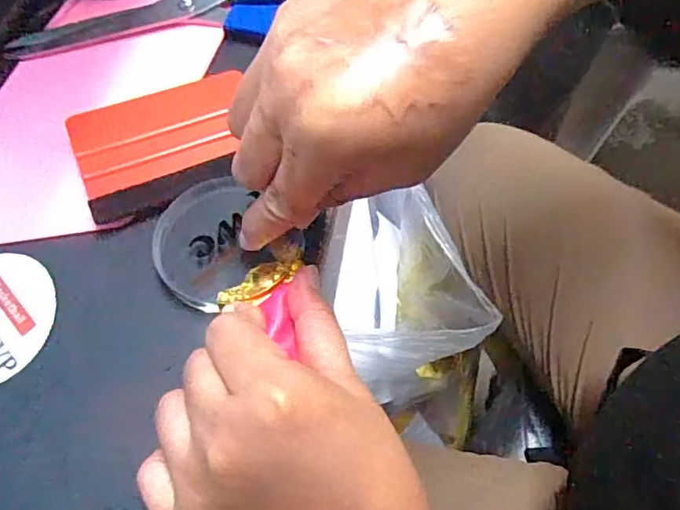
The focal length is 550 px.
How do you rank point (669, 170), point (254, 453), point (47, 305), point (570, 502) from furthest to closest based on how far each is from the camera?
point (669, 170), point (570, 502), point (47, 305), point (254, 453)

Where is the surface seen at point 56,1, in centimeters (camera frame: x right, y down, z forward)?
(-18.8, -16.8, 36.6)

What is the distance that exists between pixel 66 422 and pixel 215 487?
9.9 cm

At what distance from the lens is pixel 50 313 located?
0.26 meters

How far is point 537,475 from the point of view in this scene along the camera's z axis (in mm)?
409

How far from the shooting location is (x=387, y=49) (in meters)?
0.17

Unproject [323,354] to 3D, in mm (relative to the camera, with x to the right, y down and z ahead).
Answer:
(-6, 39, 218)

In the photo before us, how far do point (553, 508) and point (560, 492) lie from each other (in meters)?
0.02

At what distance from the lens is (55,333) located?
0.26 meters

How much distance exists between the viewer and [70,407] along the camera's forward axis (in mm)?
237

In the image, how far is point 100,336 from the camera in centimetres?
25.4

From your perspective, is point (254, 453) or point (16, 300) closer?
point (254, 453)

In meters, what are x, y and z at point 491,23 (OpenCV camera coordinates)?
(0.048, -0.073, 0.174)

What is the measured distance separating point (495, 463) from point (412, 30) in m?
0.35

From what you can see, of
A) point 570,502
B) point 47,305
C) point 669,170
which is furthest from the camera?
point 669,170

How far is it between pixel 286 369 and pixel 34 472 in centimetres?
12.3

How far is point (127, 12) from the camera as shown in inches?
13.97

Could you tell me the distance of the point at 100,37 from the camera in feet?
1.14

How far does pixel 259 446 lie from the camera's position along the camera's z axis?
169 millimetres

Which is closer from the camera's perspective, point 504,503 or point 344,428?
point 344,428

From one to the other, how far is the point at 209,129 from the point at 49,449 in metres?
0.17

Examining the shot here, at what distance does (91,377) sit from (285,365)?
0.373 ft

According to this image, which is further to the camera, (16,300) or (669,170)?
(669,170)
